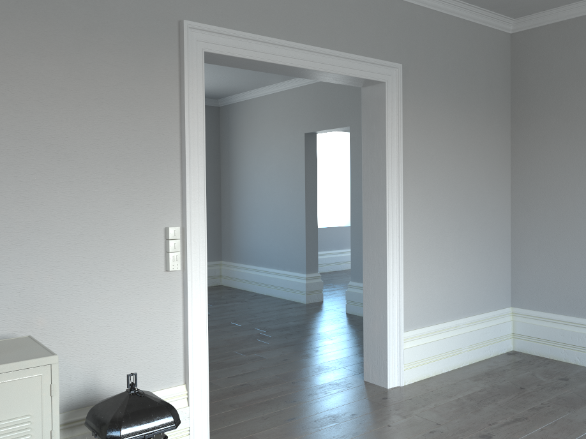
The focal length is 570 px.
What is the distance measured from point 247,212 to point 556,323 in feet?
14.6

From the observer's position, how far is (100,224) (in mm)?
2618

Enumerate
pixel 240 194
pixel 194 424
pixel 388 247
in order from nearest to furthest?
pixel 194 424, pixel 388 247, pixel 240 194

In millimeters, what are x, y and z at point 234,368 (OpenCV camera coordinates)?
(-446, 1137, 4339)

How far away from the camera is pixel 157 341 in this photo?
2.81 metres

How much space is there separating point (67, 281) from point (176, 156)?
798 millimetres

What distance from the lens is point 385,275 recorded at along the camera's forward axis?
3.84m

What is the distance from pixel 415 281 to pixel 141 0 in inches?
101

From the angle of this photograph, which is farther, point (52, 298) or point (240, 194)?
point (240, 194)

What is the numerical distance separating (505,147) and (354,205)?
192cm

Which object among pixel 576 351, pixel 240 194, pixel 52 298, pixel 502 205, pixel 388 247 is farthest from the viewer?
pixel 240 194

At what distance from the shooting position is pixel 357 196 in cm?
619

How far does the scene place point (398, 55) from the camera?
152 inches

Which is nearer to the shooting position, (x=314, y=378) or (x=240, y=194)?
(x=314, y=378)

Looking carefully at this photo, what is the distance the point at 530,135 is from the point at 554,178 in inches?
16.3

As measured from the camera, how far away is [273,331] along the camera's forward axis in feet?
18.1

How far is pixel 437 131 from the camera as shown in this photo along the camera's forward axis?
4.15m

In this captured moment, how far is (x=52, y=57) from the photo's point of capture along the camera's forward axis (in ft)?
8.08

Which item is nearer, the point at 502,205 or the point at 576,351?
the point at 576,351

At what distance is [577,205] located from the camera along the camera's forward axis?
4351 mm

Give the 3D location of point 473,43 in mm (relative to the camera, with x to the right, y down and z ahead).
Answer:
(1406, -1372, 4402)

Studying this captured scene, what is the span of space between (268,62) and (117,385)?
6.16 feet

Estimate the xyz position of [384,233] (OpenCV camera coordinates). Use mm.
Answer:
(619, 97, 3832)
